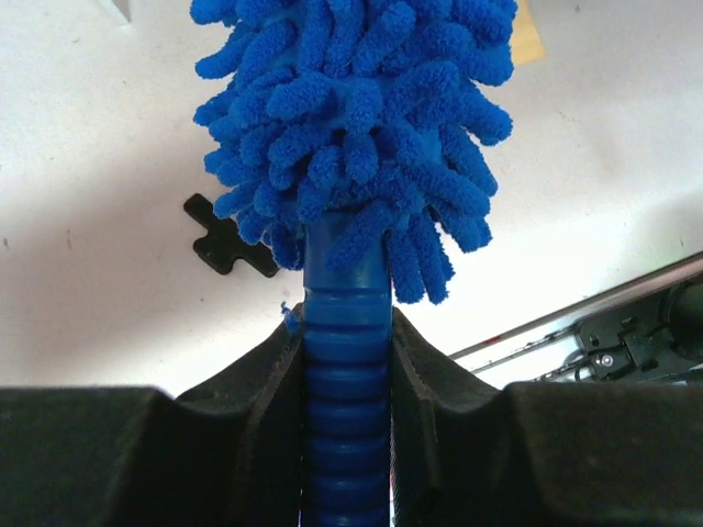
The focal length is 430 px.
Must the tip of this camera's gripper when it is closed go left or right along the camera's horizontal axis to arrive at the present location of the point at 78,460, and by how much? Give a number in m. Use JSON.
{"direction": "left", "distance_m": 0.018}

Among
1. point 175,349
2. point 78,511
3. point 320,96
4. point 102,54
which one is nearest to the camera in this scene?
point 78,511

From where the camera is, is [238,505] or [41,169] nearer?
[238,505]

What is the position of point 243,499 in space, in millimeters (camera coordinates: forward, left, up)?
(60, 15, -33)

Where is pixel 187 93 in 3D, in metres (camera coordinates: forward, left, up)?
(0.394, 0.151, 0.155)

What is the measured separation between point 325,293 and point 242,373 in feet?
0.109

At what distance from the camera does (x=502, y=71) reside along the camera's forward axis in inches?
4.09

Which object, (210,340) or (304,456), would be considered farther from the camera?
(210,340)

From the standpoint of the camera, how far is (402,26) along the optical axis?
0.311 feet

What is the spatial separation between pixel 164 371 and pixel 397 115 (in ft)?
1.134

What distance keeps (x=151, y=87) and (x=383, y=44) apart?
37.0 centimetres

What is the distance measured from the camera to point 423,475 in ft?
0.212

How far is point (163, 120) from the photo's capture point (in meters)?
0.391

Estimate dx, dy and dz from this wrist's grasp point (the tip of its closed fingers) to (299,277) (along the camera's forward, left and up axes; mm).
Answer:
(230, 44, 5)

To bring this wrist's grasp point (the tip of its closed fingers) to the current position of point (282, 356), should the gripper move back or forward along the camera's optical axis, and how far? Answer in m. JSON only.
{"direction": "back", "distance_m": 0.050}

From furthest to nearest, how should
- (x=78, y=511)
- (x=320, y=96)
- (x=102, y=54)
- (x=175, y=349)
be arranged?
(x=102, y=54), (x=175, y=349), (x=320, y=96), (x=78, y=511)

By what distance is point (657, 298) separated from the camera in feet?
1.214

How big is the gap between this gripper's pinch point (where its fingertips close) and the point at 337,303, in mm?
38

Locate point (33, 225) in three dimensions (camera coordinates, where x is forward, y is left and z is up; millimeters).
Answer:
(382, 285, 33)

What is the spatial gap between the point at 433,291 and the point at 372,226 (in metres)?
0.025

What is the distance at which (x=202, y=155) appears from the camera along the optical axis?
388 mm

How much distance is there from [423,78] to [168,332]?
0.344 m

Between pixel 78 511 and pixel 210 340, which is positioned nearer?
pixel 78 511

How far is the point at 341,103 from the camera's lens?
10.0cm

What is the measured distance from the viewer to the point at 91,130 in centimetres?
39.0

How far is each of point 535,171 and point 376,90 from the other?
1.102ft

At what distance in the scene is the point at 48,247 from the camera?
1.247 feet
